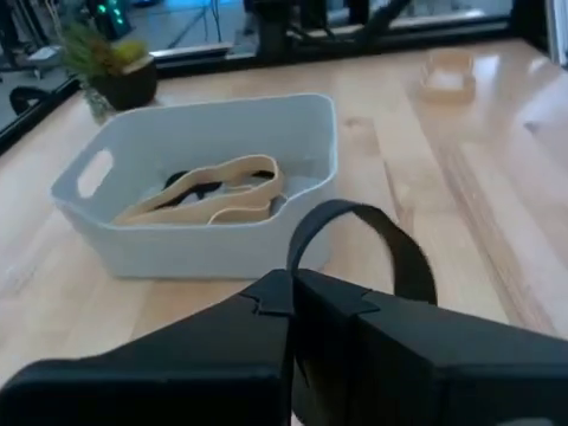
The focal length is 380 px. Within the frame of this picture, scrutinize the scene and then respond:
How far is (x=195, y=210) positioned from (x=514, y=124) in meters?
0.327

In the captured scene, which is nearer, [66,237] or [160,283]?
[160,283]

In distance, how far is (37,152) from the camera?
48.6 centimetres

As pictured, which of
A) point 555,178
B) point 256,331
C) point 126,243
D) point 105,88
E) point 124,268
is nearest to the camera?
point 256,331

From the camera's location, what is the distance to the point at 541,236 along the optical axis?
28.0 cm

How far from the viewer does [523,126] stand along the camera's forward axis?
0.397m

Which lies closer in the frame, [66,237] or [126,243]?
[126,243]

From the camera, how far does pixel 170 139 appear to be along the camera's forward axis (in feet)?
1.139

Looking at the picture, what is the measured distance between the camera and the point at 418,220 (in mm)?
305

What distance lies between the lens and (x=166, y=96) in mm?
586

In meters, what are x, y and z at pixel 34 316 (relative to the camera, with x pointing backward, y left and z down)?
(-0.268, 0.186, 0.077)

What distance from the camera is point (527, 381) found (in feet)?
0.136

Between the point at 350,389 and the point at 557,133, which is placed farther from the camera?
the point at 557,133

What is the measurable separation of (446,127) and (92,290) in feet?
1.213

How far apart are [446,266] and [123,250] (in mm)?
223

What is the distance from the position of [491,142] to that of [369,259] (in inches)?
7.67

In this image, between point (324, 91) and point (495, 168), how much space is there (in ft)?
0.819

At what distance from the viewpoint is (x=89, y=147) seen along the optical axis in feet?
0.982

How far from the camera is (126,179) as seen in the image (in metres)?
0.338

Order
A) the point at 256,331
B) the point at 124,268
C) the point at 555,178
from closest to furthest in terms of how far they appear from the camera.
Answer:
the point at 256,331, the point at 124,268, the point at 555,178

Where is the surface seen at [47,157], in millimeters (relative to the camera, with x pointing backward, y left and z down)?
(-469, 305, -71)

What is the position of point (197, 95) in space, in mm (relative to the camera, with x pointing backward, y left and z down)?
(-569, 132, -177)

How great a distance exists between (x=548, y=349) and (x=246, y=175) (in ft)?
0.968
